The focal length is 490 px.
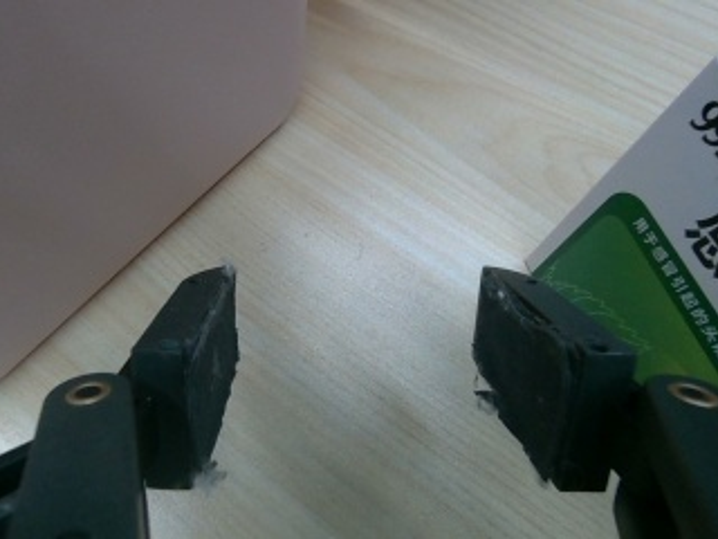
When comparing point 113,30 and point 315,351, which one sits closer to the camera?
point 113,30

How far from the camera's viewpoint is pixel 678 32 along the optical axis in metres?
0.21

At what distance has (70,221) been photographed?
0.10m

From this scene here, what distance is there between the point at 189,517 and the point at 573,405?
3.45 inches

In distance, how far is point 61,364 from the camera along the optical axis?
12.0 centimetres

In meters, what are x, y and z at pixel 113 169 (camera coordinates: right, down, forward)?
(-0.056, -0.023, 0.106)

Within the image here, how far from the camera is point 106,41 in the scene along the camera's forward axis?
3.36 inches

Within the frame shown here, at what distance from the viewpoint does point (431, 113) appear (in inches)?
6.86

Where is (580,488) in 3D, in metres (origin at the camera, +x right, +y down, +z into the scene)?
(0.032, 0.032, 0.074)

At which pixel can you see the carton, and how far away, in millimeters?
(703,259), 95 millimeters

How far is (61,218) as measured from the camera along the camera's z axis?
0.331ft

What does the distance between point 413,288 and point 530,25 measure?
13.0cm

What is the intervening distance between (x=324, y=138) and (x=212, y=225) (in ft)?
0.16

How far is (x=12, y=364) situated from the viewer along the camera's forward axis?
0.374ft

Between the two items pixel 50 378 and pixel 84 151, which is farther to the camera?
pixel 50 378

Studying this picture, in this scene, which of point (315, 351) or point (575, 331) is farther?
point (315, 351)

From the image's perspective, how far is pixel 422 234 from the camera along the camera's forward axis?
0.497 feet

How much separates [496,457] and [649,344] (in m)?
0.04
